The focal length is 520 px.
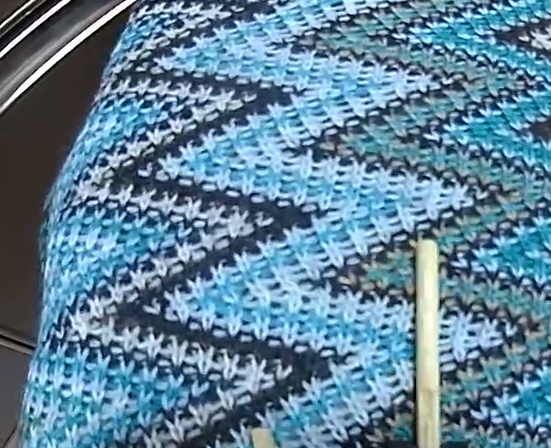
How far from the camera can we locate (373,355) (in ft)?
0.40

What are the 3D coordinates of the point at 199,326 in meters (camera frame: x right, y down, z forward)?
(-0.019, 0.024, 0.126)

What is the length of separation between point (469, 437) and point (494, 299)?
0.120 ft

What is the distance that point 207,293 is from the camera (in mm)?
129

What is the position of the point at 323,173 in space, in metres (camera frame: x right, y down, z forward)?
(0.012, -0.014, 0.141)

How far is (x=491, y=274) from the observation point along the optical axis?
127mm

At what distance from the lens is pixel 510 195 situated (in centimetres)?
13.6

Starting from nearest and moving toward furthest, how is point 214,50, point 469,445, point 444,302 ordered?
1. point 469,445
2. point 444,302
3. point 214,50

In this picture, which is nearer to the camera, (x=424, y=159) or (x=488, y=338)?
(x=488, y=338)

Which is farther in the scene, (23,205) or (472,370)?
(23,205)

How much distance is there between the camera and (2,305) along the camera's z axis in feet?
1.15

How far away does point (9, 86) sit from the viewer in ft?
0.80

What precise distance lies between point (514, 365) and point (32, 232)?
1.039ft

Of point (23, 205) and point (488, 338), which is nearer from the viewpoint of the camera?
point (488, 338)

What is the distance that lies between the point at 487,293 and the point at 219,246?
0.07m

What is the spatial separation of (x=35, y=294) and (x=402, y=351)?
0.34 m

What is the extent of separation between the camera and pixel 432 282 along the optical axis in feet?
0.41

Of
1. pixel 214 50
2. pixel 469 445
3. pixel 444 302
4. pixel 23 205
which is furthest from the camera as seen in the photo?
pixel 23 205

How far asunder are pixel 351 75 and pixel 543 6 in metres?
0.08

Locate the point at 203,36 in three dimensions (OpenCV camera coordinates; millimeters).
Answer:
(-26, -61, 162)

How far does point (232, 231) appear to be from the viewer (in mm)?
135

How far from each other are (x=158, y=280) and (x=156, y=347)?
0.02 meters

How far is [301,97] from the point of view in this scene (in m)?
0.15
